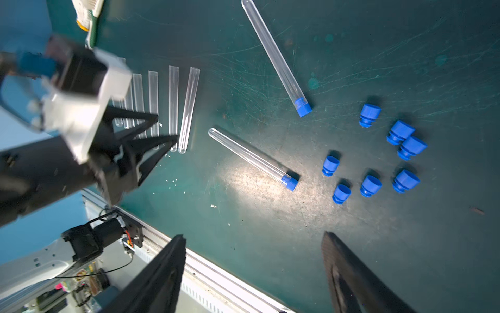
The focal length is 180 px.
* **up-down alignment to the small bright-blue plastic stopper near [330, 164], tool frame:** Down: 20 millimetres
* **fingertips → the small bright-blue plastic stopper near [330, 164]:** 145 millimetres
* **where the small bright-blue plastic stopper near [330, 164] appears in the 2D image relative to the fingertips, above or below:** Above
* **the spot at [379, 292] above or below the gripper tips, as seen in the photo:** Below
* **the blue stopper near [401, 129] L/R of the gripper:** Right
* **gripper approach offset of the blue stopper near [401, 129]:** 94 millimetres
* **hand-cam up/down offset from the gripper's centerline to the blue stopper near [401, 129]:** Up: 26 millimetres
